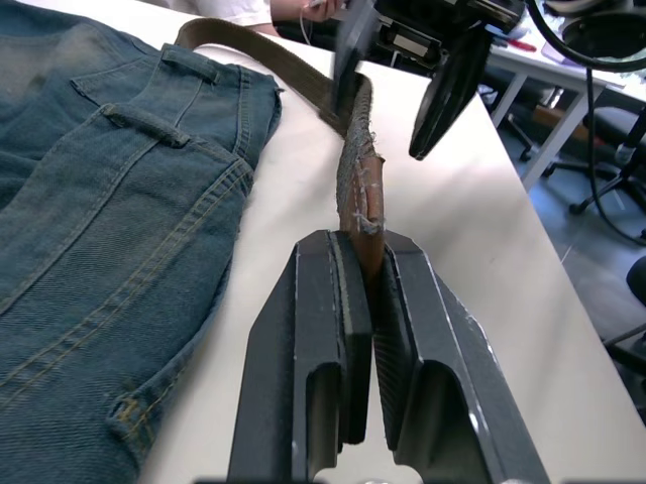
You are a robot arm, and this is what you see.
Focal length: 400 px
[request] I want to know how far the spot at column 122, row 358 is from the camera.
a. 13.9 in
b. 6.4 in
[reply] b.
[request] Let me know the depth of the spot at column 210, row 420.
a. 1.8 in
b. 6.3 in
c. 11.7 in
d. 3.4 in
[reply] b.
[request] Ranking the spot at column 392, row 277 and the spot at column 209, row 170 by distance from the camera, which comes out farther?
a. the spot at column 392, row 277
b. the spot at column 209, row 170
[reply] b.
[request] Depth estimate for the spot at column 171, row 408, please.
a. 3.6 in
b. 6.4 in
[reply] b.
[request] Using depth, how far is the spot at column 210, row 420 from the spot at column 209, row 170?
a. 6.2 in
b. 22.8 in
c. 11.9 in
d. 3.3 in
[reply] a.
